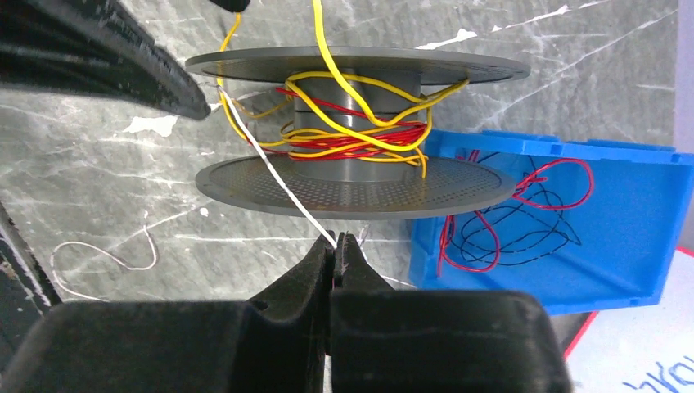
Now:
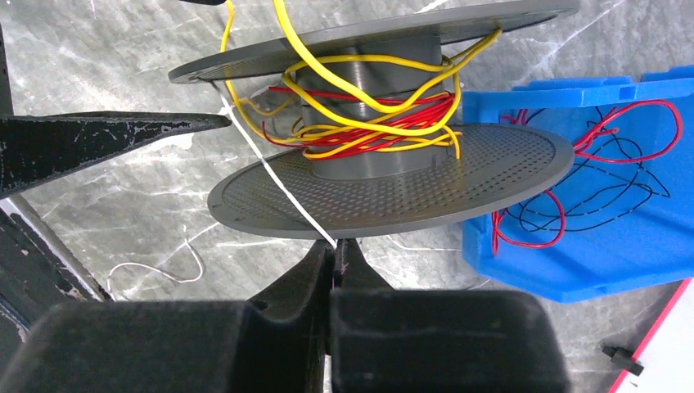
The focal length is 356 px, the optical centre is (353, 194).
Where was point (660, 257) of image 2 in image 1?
[570, 292]
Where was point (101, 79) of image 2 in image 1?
hidden
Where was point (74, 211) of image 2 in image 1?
[28, 180]
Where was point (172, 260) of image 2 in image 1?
[125, 245]
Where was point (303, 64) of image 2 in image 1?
[307, 74]
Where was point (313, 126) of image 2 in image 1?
[305, 129]
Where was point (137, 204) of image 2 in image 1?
[100, 182]
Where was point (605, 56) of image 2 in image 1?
[541, 121]
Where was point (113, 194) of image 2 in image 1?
[76, 168]
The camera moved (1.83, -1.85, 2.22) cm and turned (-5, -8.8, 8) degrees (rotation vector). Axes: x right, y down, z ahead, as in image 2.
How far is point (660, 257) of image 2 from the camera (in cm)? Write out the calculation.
In image 1: (570, 292)
Lens distortion: small
With the camera's turn undone = (570, 292) rotated by (5, 8.8, -8) degrees = (660, 231)
Shift in y = 231 - 257 = -26 px
Pixels from centre = 231 - 194 = 37 px
Depth = (focal length · move down - pixels from centre · move ahead) / shift = (356 · (-1.85) - 37 · 2.22) / (-26) = (-658.6 - 82.14) / (-26) = -740.74 / (-26) = 28.5 cm
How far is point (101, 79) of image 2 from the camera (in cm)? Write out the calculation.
In image 1: hidden, so can't triangulate
Estimated depth ≈ 26.2 cm
